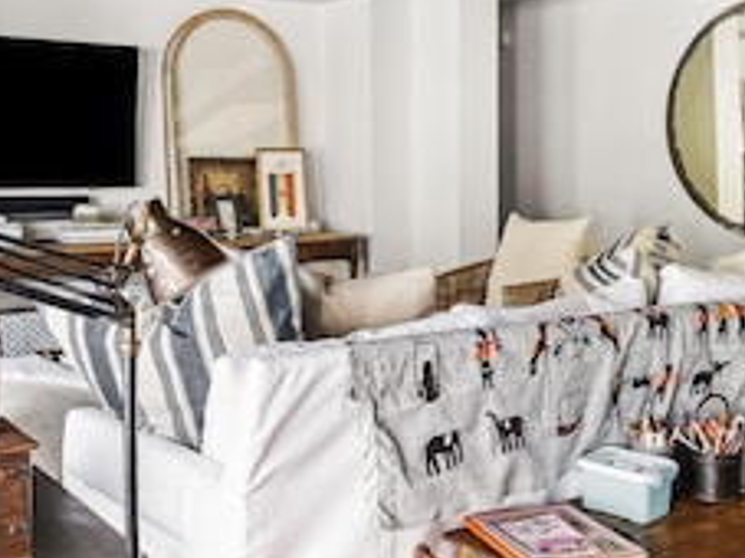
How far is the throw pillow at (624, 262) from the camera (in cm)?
319.5
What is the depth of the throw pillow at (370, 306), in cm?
240.4
